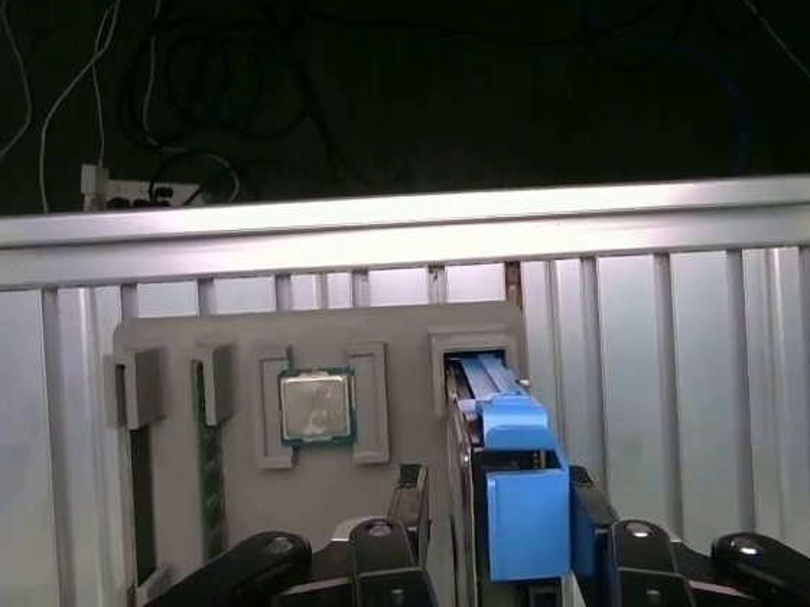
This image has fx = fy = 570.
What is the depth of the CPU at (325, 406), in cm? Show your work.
Physical size: about 3.5 cm
Edge pixels: (278, 408), (352, 405)
Size in the image = sqrt((352 - 278)^2 + (408 - 405)^2) = 74 px
Depth = focal length * physical size / size in the image = 570 * 3.5 / 74 = 27.0 cm
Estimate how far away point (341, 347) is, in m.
0.28
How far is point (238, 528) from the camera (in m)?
0.28
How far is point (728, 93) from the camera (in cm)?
114.1
